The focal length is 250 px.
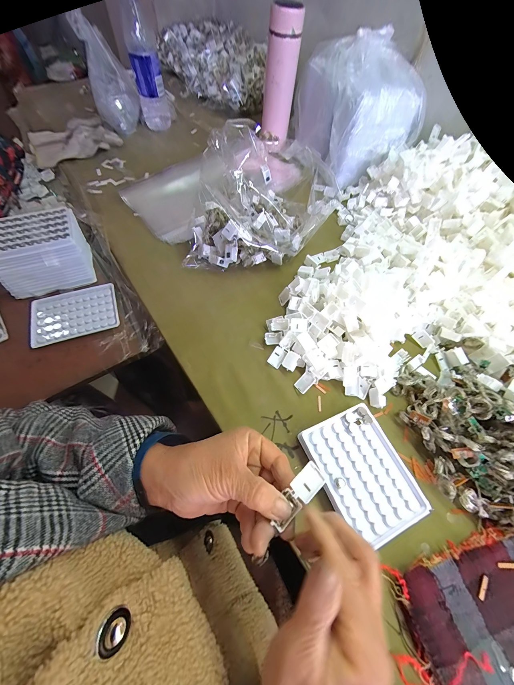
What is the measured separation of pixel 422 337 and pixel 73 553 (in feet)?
1.550

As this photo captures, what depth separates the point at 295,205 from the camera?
19.30 inches

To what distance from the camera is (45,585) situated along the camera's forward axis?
0.516 feet

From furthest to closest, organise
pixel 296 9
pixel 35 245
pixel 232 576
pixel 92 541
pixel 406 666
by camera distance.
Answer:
pixel 296 9
pixel 35 245
pixel 232 576
pixel 406 666
pixel 92 541

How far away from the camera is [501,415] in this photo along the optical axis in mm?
295

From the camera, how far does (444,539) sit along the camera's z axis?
0.284 metres

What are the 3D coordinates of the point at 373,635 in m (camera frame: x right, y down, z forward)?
(0.070, 0.177, 0.153)

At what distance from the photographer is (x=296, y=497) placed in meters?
0.210

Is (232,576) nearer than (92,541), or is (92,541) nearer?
(92,541)

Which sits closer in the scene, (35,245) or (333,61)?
(35,245)

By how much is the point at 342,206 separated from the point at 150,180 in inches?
15.78

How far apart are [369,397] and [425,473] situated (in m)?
0.107

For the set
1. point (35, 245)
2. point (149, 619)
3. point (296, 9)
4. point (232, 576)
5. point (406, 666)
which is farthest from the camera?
point (296, 9)

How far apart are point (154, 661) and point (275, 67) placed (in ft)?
2.725

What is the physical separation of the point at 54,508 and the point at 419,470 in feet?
1.230

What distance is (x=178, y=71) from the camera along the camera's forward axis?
724 mm

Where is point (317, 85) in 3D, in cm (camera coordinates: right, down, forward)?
(12.1, -51.2, 50.6)

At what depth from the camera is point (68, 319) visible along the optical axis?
41.8 centimetres

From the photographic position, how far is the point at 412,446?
12.94 inches

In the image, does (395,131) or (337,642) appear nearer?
(337,642)

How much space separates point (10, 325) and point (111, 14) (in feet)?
3.174

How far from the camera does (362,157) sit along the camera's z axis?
1.709 ft

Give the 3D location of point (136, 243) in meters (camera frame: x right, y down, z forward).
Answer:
(-0.212, -0.174, 0.448)
